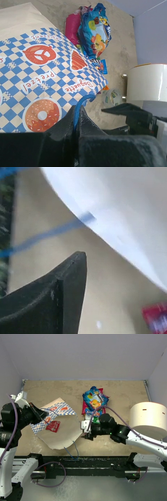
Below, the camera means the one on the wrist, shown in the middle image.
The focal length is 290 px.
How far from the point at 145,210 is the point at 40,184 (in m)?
0.130

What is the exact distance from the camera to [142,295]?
32.9 cm

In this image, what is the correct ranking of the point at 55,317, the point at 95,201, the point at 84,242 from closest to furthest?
1. the point at 55,317
2. the point at 95,201
3. the point at 84,242

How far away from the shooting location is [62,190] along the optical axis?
0.888 ft

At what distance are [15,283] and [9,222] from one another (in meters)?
0.068

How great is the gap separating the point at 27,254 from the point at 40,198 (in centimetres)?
6.7

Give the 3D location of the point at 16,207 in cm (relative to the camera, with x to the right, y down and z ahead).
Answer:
(-7.5, -5.0, 33.8)

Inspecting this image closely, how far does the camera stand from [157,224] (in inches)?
13.54

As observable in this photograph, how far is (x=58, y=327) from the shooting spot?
0.335 feet

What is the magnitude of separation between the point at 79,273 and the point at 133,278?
209 millimetres

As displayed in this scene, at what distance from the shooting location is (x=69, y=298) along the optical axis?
0.375 feet

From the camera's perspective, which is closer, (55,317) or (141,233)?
(55,317)

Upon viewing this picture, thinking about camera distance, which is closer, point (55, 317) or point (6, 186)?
point (55, 317)

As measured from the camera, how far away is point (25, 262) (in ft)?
1.081

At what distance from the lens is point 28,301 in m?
0.090

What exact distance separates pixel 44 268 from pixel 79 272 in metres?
0.199

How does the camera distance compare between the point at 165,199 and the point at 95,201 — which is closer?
the point at 95,201

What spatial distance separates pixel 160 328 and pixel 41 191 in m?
0.204

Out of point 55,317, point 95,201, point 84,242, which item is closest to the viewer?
point 55,317

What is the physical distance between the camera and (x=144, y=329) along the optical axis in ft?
1.061

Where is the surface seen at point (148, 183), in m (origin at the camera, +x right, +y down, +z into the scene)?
(0.082, -0.085, 0.351)

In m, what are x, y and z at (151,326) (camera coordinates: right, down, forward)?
(0.070, 0.078, 0.292)

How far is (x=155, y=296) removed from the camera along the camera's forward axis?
1.081 feet
